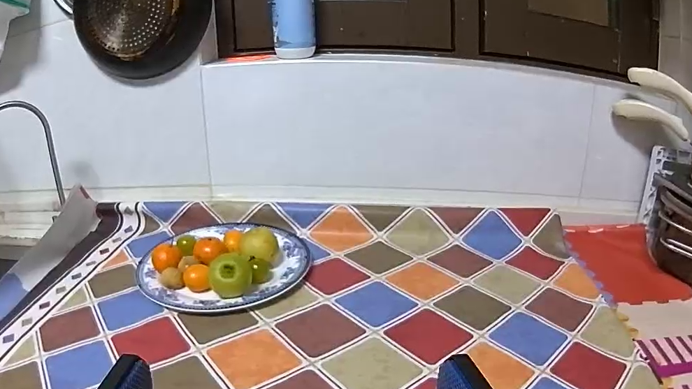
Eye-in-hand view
### When adding a border on one side to centre the orange at 196,276, which side is left without a border, left or right?
Right.

### Is the orange at 196,276 closer to the image's left edge than to its right edge?
Yes.

